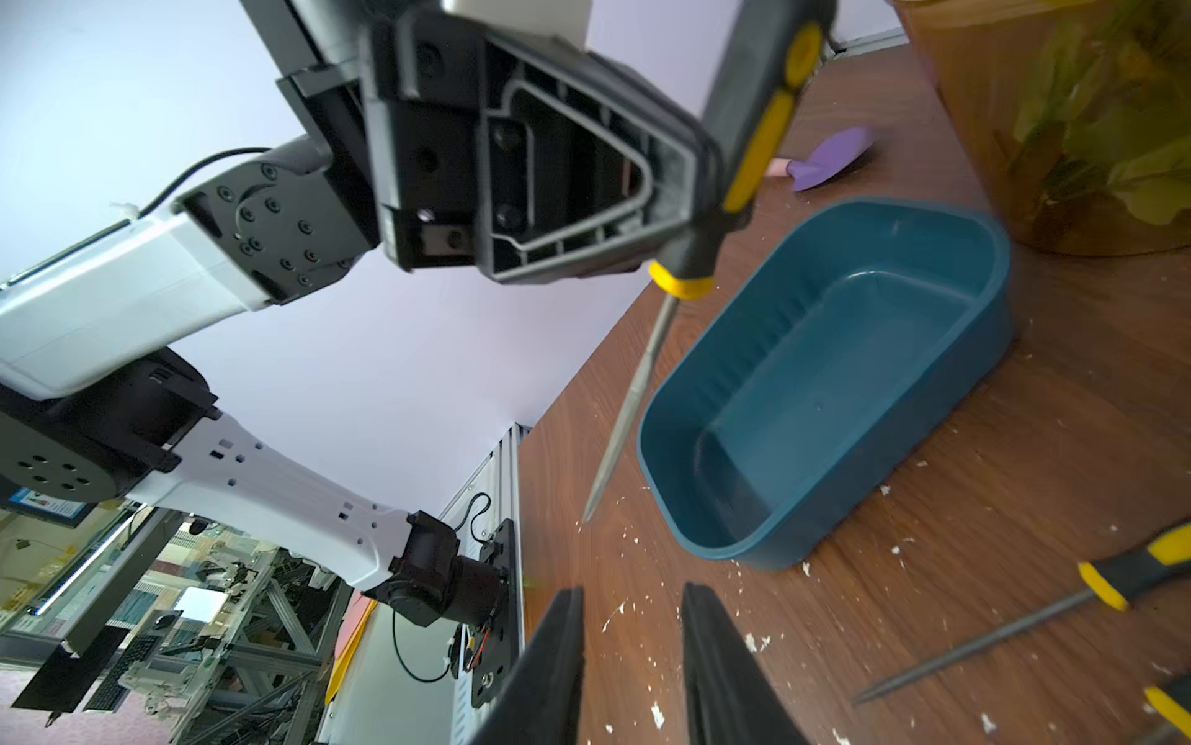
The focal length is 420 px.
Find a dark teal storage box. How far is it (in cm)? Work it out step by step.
Location: (866, 327)
Opposite edges: (740, 292), (911, 450)
Apparent size = sqrt((911 - 740)^2 + (450 - 292)^2) = 233 px
Real size ≈ 16.4 cm
Distance from the camera = focal length * real size / apparent size = 420 * 16.4 / 233 = 29.6 cm
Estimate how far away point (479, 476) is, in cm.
74.6
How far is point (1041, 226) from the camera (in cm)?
23.9
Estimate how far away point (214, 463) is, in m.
0.320
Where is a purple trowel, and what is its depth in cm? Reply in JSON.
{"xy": [845, 146], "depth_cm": 42.8}
